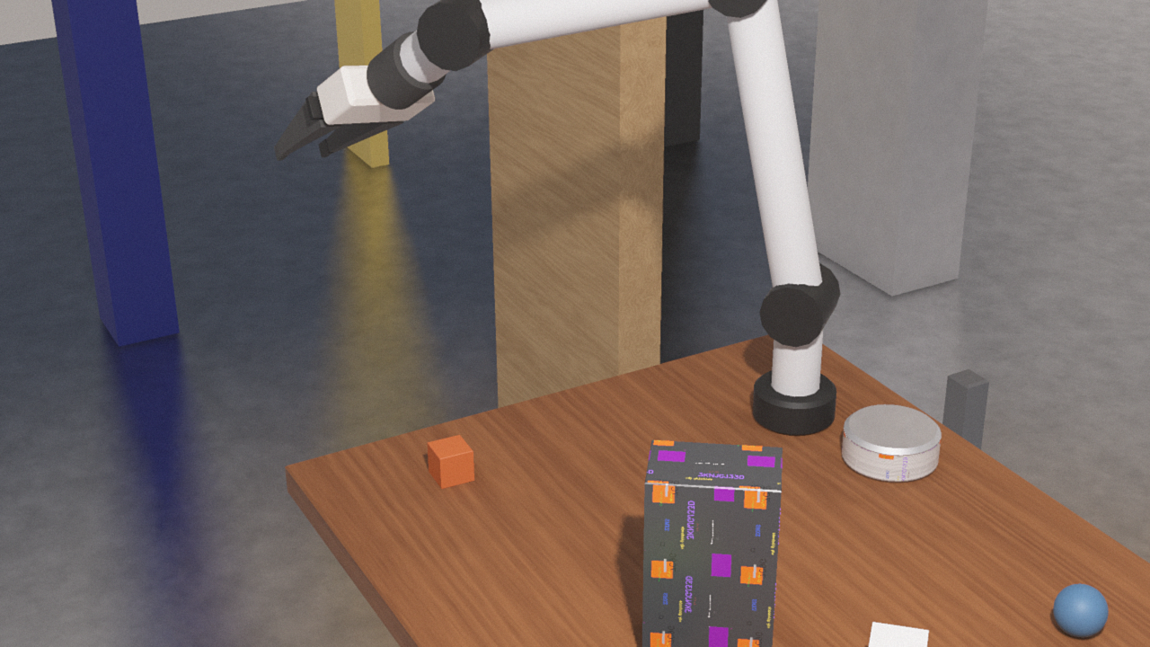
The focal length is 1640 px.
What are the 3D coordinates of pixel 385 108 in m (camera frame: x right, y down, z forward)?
(-0.172, -0.195, 1.491)

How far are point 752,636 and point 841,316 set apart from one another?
2.36 metres

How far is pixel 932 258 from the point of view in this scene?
358.5 centimetres

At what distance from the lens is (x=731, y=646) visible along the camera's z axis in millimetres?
1194

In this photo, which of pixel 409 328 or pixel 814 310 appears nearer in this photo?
pixel 814 310

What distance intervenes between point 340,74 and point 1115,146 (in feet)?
11.06

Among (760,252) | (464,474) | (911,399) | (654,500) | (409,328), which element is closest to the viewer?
(654,500)

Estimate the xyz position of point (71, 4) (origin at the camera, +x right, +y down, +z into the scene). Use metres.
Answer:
(-0.939, -0.596, 3.064)

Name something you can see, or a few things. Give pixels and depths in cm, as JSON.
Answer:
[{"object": "box", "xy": [711, 545], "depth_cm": 115.7}, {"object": "block", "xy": [450, 461], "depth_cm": 142.4}]

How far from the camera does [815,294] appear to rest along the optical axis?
4.757ft

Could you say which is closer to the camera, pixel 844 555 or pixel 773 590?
pixel 773 590

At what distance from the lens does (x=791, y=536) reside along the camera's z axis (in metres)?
1.36

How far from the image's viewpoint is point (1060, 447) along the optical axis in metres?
3.01

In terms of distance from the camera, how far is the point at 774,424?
4.944ft

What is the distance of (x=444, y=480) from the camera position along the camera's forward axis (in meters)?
1.43

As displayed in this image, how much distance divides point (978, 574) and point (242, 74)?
402.3 cm

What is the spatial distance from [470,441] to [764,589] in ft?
1.36

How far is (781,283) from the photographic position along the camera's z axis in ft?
4.79
